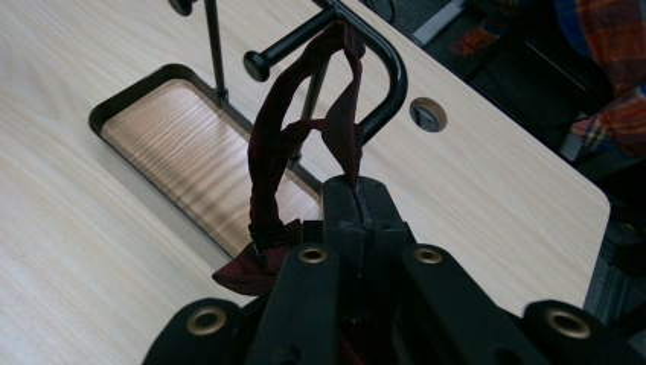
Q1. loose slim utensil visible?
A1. no

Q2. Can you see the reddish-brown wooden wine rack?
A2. no

Q3. Which is farther out, the black-rimmed wooden tray at (115,110) or pixel (15,263)?
A3. the black-rimmed wooden tray at (115,110)

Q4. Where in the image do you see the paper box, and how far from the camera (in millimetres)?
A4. I'd need a view that shows the paper box, and this one doesn't.

Q5. Find a black hook rack and give the pixel.
A5. (387,64)

Q6. Estimate the camera's range to pixel (313,160). Report lengths in millimetres.
A6. about 334 millimeters

